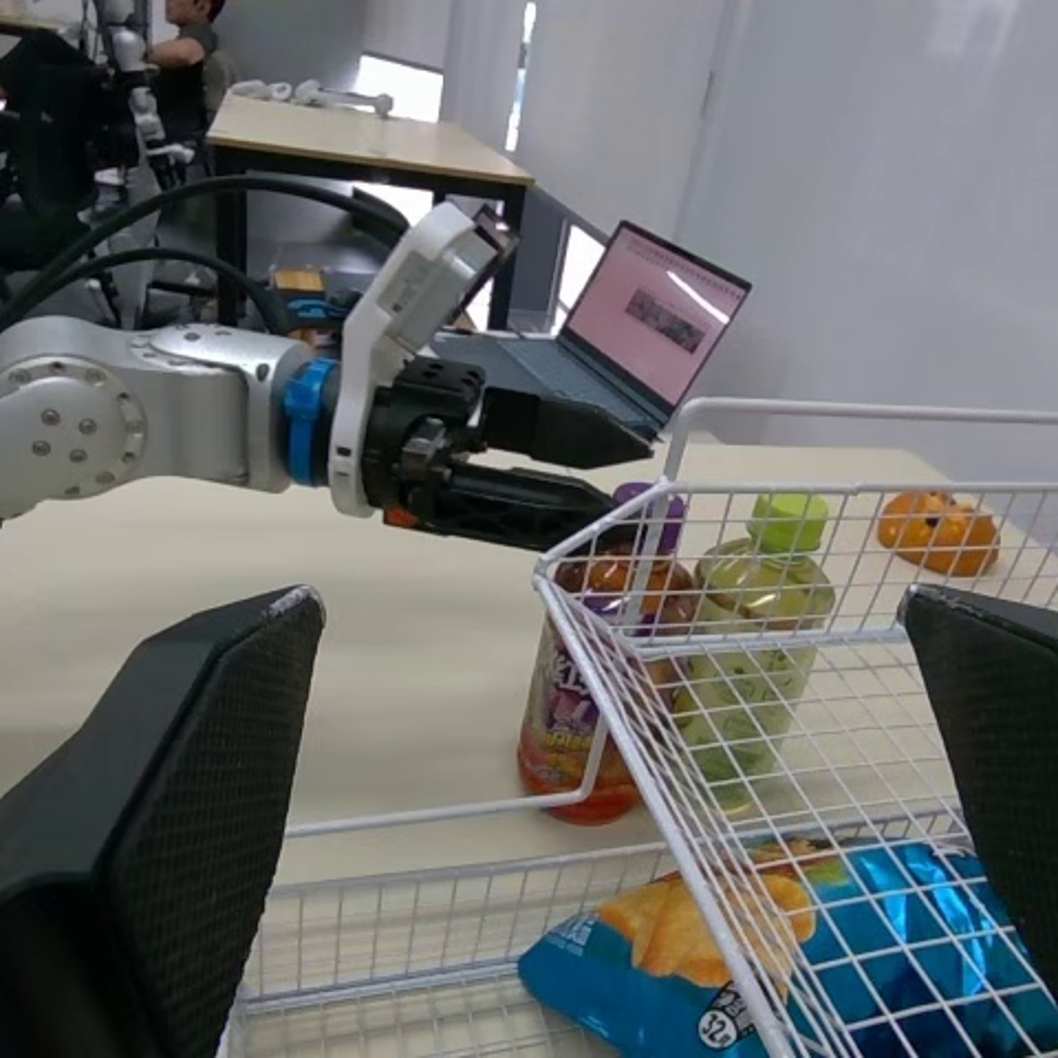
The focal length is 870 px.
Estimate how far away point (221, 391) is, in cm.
31.3
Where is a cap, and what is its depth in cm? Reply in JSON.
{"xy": [792, 519], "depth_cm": 32.0}
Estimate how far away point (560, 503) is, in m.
0.313
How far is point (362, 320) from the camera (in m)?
0.304
